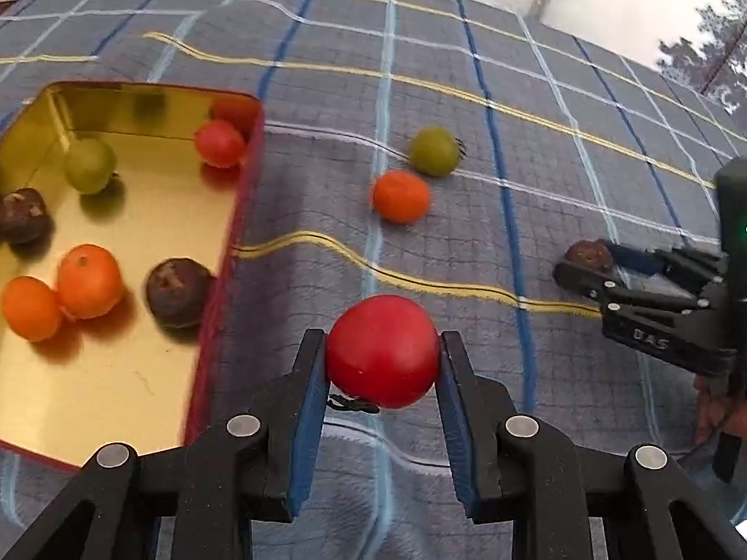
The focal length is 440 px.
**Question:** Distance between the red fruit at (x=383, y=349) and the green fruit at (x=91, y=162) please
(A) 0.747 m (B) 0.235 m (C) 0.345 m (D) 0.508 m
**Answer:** (B)

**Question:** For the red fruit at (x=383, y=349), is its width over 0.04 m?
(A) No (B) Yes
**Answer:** (A)

